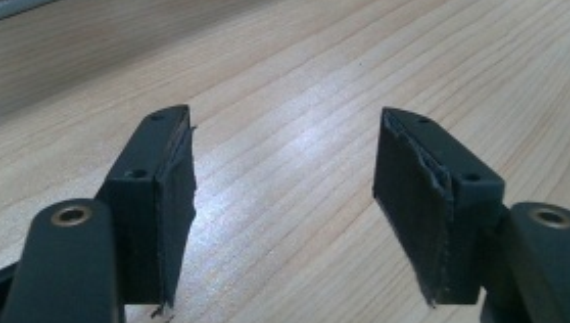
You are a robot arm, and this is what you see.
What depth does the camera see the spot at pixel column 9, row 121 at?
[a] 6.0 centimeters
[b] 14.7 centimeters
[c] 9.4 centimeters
b
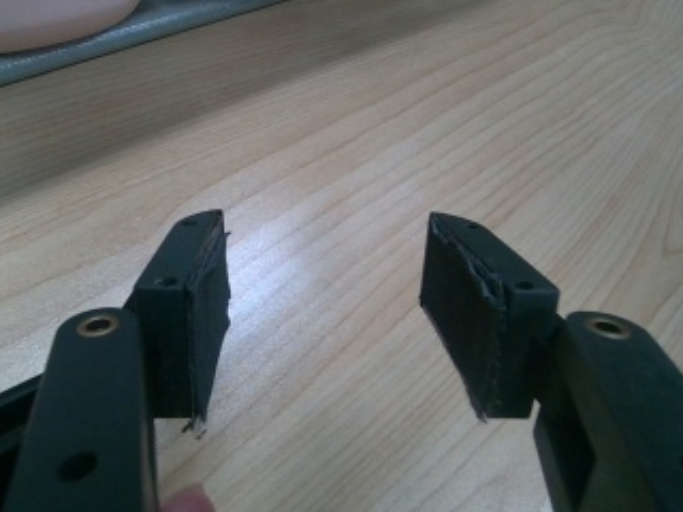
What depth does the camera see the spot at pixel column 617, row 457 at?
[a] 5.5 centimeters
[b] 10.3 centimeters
a
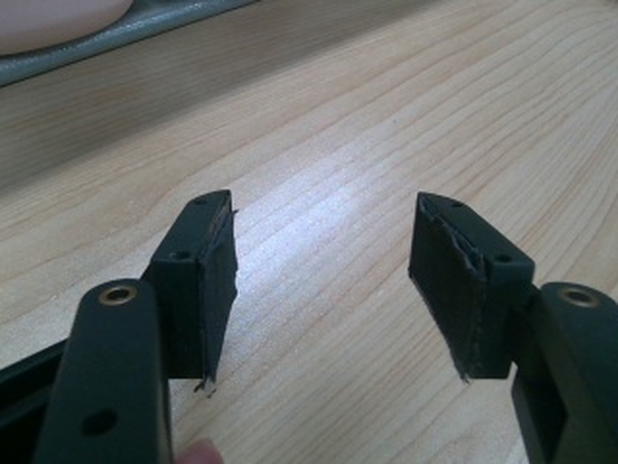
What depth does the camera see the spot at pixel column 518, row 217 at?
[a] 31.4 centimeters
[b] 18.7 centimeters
b
